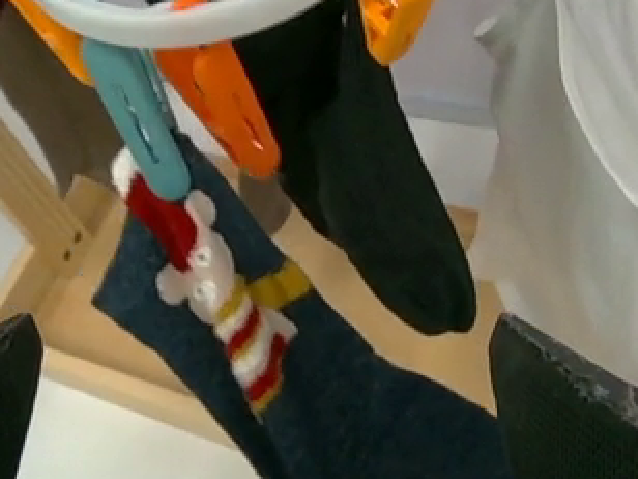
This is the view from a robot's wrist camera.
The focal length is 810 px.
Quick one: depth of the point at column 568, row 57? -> Depth: 36.1 centimeters.
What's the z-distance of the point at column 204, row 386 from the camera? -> The depth is 29.4 centimeters.
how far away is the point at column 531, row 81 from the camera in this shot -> Somewhere near 41.1 centimeters.
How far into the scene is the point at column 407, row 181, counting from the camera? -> About 36.8 centimeters.
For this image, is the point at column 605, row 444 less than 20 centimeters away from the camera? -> Yes.
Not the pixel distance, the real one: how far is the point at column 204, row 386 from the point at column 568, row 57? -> ~21.3 centimeters
